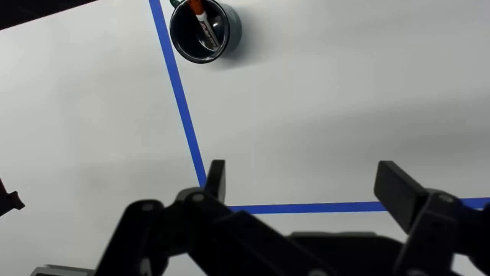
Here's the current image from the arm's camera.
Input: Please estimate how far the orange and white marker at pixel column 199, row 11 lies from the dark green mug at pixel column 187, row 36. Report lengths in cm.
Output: 7.1 cm
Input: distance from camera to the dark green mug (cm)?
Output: 49.6 cm
